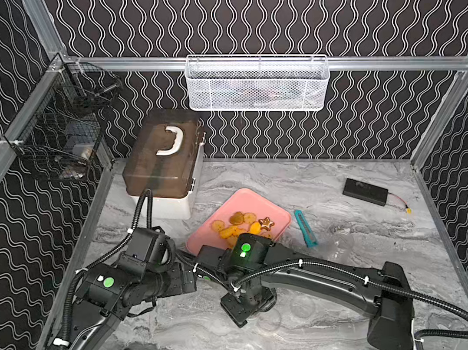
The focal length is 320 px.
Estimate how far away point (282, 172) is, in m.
1.20
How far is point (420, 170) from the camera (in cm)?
125.5
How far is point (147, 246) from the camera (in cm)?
55.1
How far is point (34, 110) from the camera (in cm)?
79.1
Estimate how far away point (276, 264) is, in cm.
50.9
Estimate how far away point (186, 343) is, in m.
0.83
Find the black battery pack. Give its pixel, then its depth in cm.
(356, 189), 112.0 cm
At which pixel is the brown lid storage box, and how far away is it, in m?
(165, 155), 0.963 m
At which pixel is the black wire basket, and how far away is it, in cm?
(59, 130), 95.6 cm
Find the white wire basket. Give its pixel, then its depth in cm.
(243, 79), 60.8 cm
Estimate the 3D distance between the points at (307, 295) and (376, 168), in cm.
84.5
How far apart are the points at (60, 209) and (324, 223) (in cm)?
81.4
